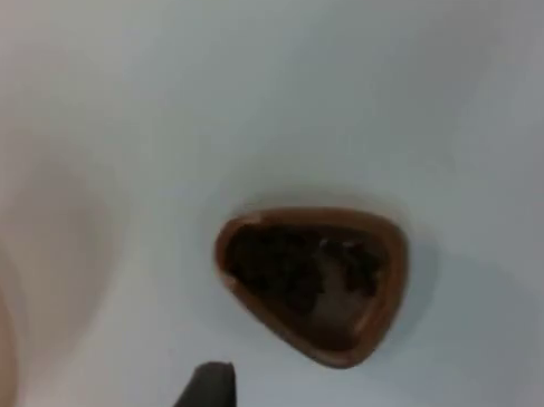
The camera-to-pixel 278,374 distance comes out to 34.0 cm.
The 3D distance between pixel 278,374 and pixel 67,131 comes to 16.8 cm.
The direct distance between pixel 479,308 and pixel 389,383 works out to 5.8 cm.
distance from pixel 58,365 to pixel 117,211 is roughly 8.5 cm
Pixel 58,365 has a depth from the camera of 34.8 cm.
